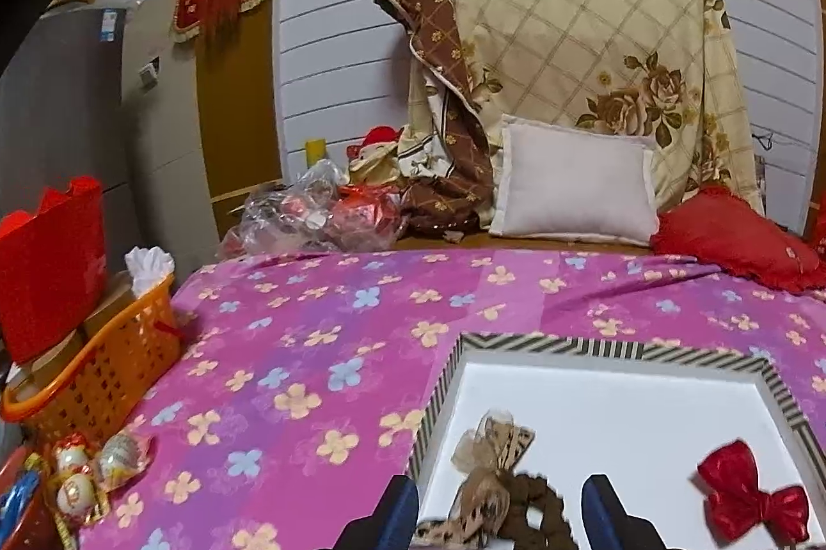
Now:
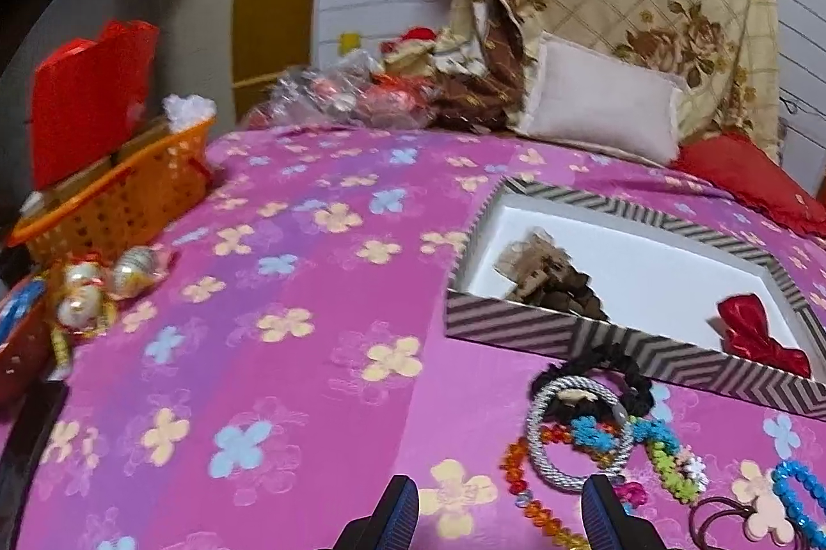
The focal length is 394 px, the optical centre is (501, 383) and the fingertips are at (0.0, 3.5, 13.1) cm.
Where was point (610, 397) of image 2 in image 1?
out of view
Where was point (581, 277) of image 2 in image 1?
[539, 482]
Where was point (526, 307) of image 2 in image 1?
[476, 547]
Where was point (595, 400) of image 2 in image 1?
out of view
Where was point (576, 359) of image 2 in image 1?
out of view
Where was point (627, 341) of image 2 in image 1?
out of view
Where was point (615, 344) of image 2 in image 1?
out of view
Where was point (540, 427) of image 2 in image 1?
out of view
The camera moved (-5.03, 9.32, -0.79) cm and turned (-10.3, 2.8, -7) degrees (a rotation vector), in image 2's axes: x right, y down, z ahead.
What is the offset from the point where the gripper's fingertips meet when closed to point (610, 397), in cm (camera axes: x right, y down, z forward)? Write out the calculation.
Match in image 1: out of view, so can't triangulate
Estimated depth ≈ 20.0 cm
Right of the camera ≈ 5.7 cm
Down from the camera ≈ 0.7 cm
From the fingertips = (right, down, depth) - fingertips = (5.7, 0.7, 20.0) - (0.0, 3.5, 13.1) = (5.7, -2.8, 6.9) cm
Would the fingertips close on that exact spot? no
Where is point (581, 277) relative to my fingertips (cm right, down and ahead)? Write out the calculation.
Match in image 1: (539, 482)
Lens distortion: small
With the camera's turn undone = (539, 482) rotated by (10.3, -2.8, 7) degrees = (511, 412)
Shift in y = 412 - 277 = 135 px
Pixels from centre = 412 - 383 = 29 px
Depth = (focal length × move down - pixels from centre × move ahead) / shift = (394 × 9.32 - 29 × (-0.79)) / 135 = (3672.08 - (-22.91)) / 135 = 3694.99 / 135 = 27.4 cm
Right of the camera ≈ 5.7 cm
Down from the camera ≈ -7.6 cm
From the fingertips = (right, down, depth) - fingertips = (5.7, -7.6, 27.4) - (0.0, 3.5, 13.1) = (5.7, -11.1, 14.3) cm
Would the fingertips close on that exact spot? no
